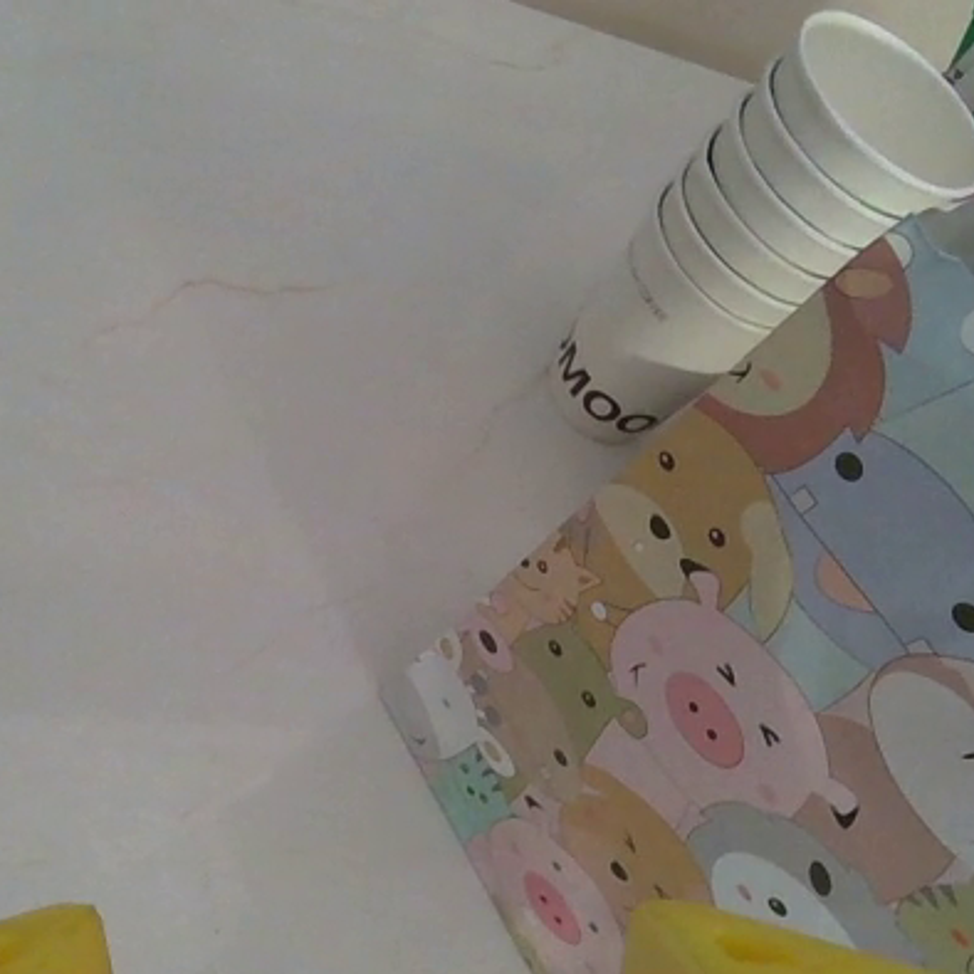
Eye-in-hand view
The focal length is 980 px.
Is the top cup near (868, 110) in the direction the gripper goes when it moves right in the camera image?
Yes.

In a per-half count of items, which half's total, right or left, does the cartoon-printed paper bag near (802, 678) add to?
Right.

